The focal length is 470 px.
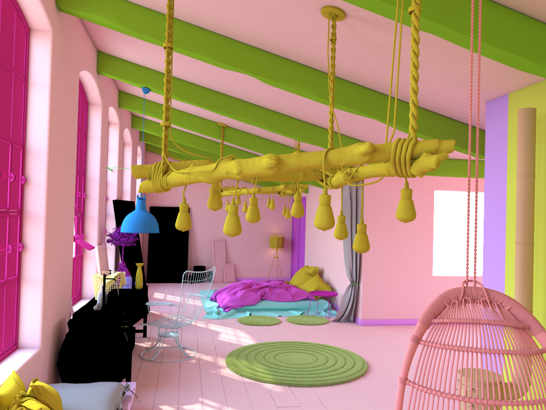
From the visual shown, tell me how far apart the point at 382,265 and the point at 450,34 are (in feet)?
20.9

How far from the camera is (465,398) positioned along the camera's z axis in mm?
2153

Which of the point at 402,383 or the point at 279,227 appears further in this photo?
the point at 279,227

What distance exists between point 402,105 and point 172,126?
6.49m

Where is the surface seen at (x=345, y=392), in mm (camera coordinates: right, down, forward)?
(816, 2049, 5340)

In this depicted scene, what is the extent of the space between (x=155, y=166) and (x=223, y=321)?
6206mm

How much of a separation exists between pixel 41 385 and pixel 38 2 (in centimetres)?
305

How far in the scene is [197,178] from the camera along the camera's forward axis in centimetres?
271

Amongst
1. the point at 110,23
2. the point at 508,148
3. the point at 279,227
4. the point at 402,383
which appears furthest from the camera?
the point at 279,227

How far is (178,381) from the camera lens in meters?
5.54

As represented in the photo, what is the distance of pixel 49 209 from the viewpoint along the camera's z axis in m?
4.37

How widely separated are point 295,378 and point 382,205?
426 centimetres

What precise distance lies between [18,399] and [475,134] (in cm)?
480

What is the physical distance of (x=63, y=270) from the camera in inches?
194

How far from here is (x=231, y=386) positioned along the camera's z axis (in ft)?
17.7

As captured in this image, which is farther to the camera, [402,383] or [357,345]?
[357,345]

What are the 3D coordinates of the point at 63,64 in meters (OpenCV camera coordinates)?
(-2.09, -1.45, 4.71)

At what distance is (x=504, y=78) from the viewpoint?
386cm

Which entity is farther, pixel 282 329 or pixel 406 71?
pixel 282 329

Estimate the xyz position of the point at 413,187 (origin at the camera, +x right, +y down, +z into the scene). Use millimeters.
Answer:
(2667, -443, 8977)

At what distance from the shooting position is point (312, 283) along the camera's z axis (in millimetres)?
10521

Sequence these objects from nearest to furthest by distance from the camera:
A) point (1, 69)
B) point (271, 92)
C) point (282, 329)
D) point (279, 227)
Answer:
1. point (1, 69)
2. point (271, 92)
3. point (282, 329)
4. point (279, 227)

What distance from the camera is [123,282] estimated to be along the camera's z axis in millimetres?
6365
